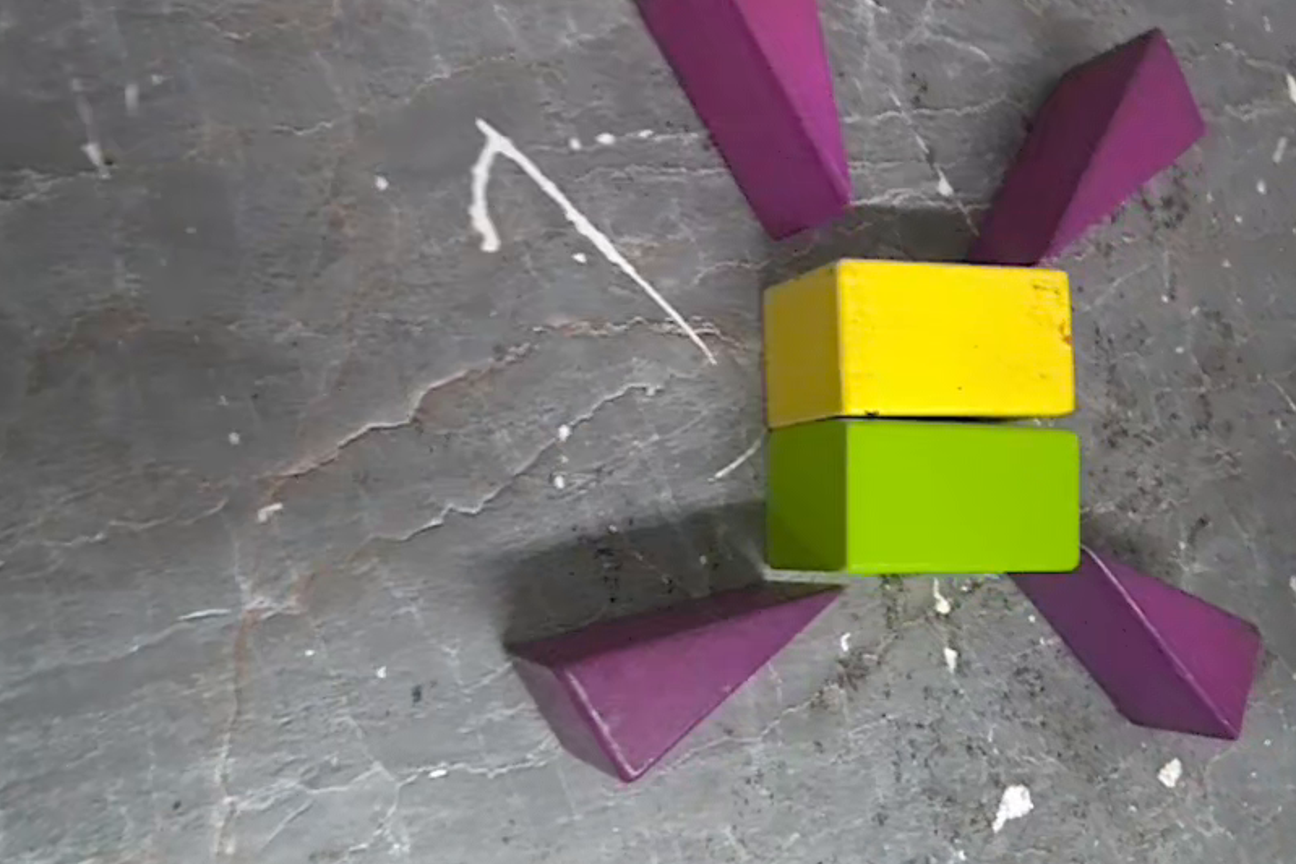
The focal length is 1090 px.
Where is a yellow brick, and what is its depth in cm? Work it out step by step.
Location: (888, 337)
Edge pixels: (765, 345), (1070, 334)
Size in the image = √((1070 − 765)² + (345 − 334)²) = 305 px
Actual size ≈ 6.5 cm
Depth = focal length × actual size ÷ size in the image = 1090 × 6.5 ÷ 305 = 23.2 cm
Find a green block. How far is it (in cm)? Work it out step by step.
Location: (888, 493)
Edge pixels: (768, 496), (1077, 496)
Size in the image = 1077 − 768 = 309 px
Actual size ≈ 6.6 cm
Depth = focal length × actual size ÷ size in the image = 1090 × 6.6 ÷ 309 = 23.3 cm
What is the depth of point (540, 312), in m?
0.23
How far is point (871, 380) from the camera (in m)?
0.22
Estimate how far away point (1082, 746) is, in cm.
27.0
